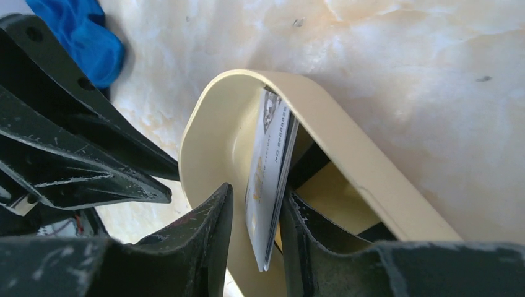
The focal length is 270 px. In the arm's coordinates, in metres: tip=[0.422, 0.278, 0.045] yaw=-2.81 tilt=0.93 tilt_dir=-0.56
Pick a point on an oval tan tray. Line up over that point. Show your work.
Oval tan tray: at (219, 133)
Going straight down, the gripper lands at: (255, 187)
Gap right in the image ≈ -0.031 m
Gap up in the image ≈ 0.027 m
Image right, in the arm's axes = (cos(yaw), sin(yaw)) = (cos(-2.81), sin(-2.81)) = (-0.946, -0.326)
Image up, in the arm's axes = (-sin(yaw), cos(yaw)) = (0.326, -0.946)
Move = gap right × image right + gap up × image up = -0.031 × (-0.946, -0.326) + 0.027 × (0.326, -0.946) = (0.038, -0.015) m
Goal = tip + move = (0.422, 0.278) + (0.038, -0.015) = (0.460, 0.263) m
Distance to move = √(0.038² + (-0.015)²) = 0.041 m
Lined up to begin with (within 0.02 m)? 0.041 ≥ 0.02, so no
